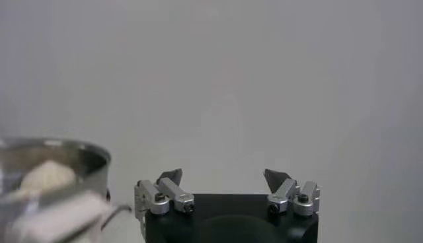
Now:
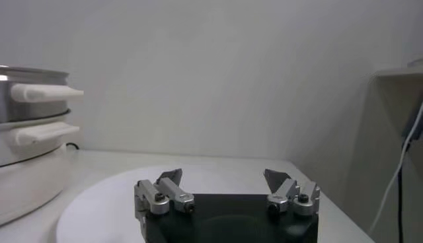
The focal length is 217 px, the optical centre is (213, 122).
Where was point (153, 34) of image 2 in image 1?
[227, 105]
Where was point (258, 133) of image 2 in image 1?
out of view
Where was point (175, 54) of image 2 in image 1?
[251, 132]
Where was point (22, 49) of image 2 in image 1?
[101, 109]
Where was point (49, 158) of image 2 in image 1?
out of view
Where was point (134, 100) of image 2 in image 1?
[195, 180]
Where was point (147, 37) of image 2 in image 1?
[218, 107]
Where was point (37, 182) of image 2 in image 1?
out of view
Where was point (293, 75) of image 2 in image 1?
out of view
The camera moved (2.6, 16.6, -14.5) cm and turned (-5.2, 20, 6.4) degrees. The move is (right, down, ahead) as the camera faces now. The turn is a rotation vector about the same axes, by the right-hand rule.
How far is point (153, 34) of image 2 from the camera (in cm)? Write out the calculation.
Same point in image 1: (227, 105)
Lens distortion: small
Without the rotation = (227, 105) rotated by (5.2, -20, -6.4) degrees = (146, 87)
Disparity in y = 87 - 34 = 53 px
Pixels from centre = 87 - 122 = -35 px
Depth = (focal length · move down - pixels from centre · move ahead) / disparity = (217 · 16.6 - (-35) · (-14.5)) / 53 = (3602.2 - 507.5) / 53 = 3094.7 / 53 = 58.4 cm
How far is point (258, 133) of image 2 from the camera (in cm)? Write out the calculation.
Same point in image 1: out of view, so can't triangulate
Depth by eye ≈ 63.5 cm
